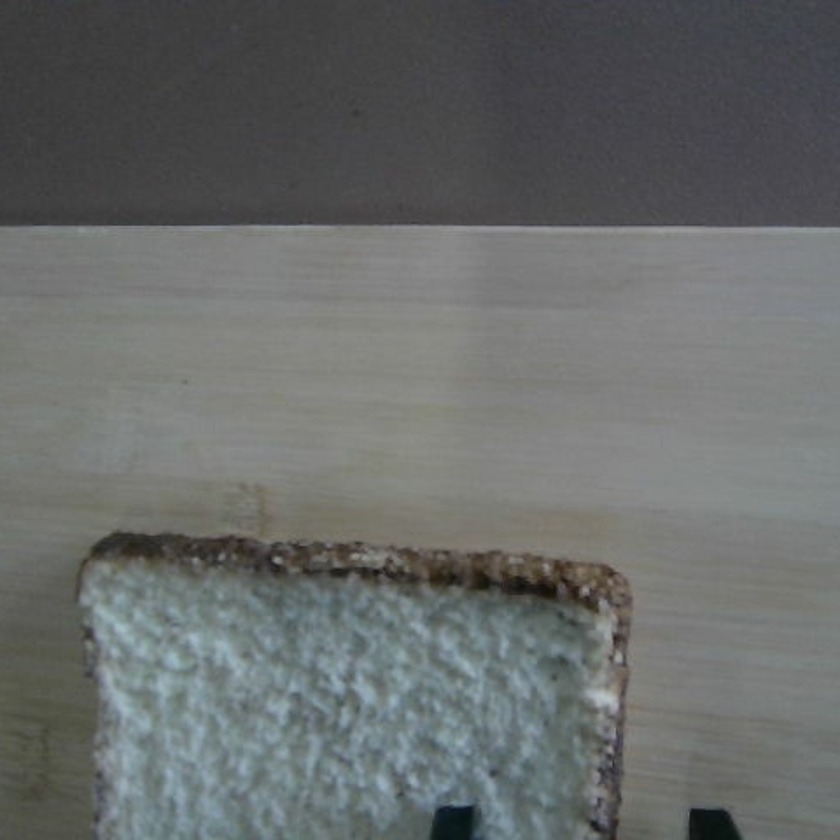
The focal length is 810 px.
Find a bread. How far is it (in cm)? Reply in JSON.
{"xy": [321, 690], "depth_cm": 15.8}
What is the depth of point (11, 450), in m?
0.179
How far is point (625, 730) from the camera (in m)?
0.160
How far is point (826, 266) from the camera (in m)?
0.153
